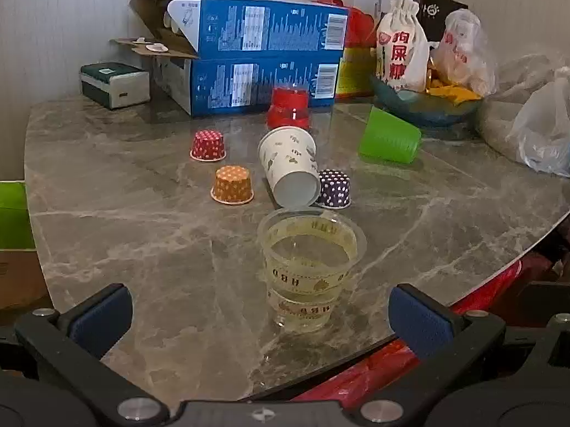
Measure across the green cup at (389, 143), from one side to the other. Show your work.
Real size ≈ 6.4 cm
Opposite edges: (385, 159), (398, 117)
Size in the image = √((398 − 385)² + (159 − 117)²) = 44 px
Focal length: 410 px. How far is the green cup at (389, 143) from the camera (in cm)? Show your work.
Distance from the camera = focal length × real size ÷ size in the image = 410 × 6.4 ÷ 44 = 59.6 cm
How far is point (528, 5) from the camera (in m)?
0.838
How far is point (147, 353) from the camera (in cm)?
26.7
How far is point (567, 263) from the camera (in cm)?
61.4
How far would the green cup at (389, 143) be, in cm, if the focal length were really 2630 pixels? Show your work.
Distance from the camera = focal length × real size ÷ size in the image = 2630 × 6.4 ÷ 44 = 382.5 cm
